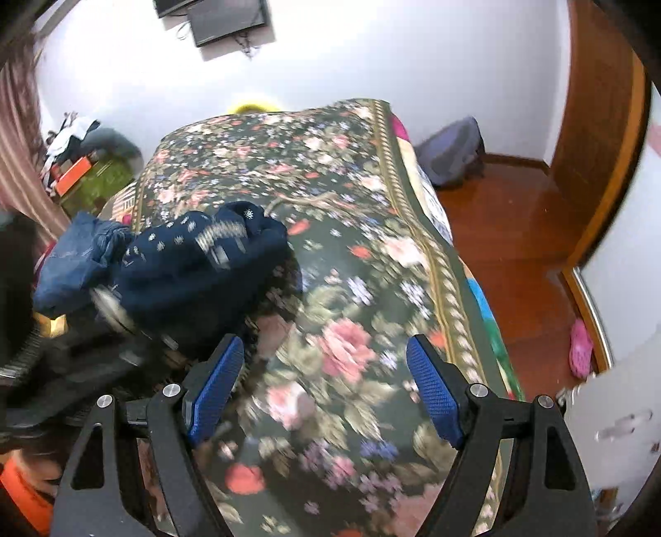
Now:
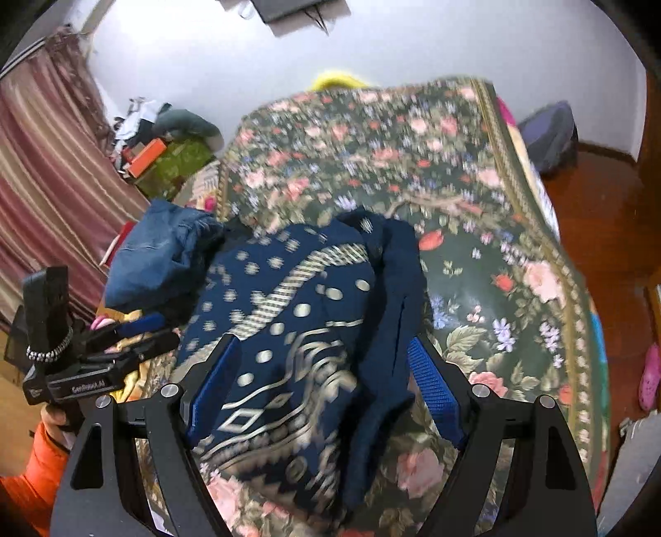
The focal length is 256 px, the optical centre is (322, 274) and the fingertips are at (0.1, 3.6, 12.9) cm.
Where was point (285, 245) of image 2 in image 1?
[185, 226]
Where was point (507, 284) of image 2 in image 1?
[363, 252]
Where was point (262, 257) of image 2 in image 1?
[167, 237]
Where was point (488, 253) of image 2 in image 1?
[349, 232]
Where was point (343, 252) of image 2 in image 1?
[228, 228]
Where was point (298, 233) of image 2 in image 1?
[195, 217]
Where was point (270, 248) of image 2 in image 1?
[174, 228]
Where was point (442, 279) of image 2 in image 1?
[304, 253]
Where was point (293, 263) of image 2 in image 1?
[191, 238]
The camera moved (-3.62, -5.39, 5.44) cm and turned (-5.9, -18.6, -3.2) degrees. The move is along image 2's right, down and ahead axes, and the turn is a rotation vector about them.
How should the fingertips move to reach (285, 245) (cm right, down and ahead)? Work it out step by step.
Match in image 1: (185, 226)
Lens distortion: too large to triangulate
Depth by eye ≈ 19.6 cm
Right of the camera = (x - centre x) * depth / focal length = (285 - 322) * 19.6 / 256 = -2.8 cm
Down from the camera = (y - centre y) * depth / focal length = (245 - 274) * 19.6 / 256 = -2.2 cm
From the fingertips = (right, down, depth) - fingertips = (-2.8, -2.2, 19.6) - (0.1, 3.6, 12.9) = (-2.9, -5.8, 6.7) cm
Would the fingertips close on that exact spot? no
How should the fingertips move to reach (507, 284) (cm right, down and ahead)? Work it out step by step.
Match in image 1: (363, 252)
Lens distortion: large, but it has little effect on this depth
With the camera's turn undone = (363, 252) rotated by (5.9, 18.6, 3.2) degrees = (460, 226)
Parallax in y = 226 - 284 = -58 px
Pixels from centre = 226 - 274 = -48 px
Depth = (focal length * move down - pixels from centre * move ahead) / parallax = (256 * (-5.39) - (-48) * 5.44) / (-58) = (-1379.84 - (-261.12)) / (-58) = -1118.72 / (-58) = 19.3 cm
Right of the camera ≈ 17.3 cm
Down from the camera ≈ 1.0 cm
From the fingertips = (right, down, depth) - fingertips = (17.3, 1.0, 19.3) - (0.1, 3.6, 12.9) = (17.2, -2.6, 6.4) cm
Would the fingertips close on that exact spot? no
